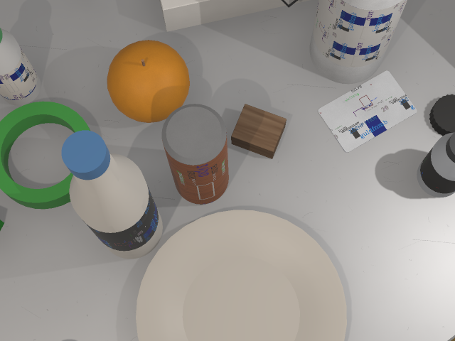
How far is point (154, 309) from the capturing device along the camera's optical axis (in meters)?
0.681

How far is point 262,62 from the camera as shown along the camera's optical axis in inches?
30.22

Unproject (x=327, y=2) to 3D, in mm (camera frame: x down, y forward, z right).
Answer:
(-146, 646, 87)

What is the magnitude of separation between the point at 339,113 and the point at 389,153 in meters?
0.064

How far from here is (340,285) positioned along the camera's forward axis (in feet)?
2.230

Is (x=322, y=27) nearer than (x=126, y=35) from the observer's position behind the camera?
Yes

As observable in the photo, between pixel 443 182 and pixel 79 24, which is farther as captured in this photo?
pixel 79 24

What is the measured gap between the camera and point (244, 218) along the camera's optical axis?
0.702 meters

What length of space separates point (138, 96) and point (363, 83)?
0.762 feet

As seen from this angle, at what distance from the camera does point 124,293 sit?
0.700m

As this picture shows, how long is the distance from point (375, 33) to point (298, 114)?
0.128 meters

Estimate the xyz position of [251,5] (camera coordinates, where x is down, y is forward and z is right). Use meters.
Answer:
(-0.170, 0.768, 0.025)

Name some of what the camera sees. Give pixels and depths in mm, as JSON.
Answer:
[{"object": "bottle", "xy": [111, 196], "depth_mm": 549}]

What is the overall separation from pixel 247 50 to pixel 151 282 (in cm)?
25.9

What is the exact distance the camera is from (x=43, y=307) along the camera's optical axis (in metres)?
0.697

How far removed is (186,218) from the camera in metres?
0.720

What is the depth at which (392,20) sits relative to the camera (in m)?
0.646

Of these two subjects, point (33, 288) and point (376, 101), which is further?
point (376, 101)
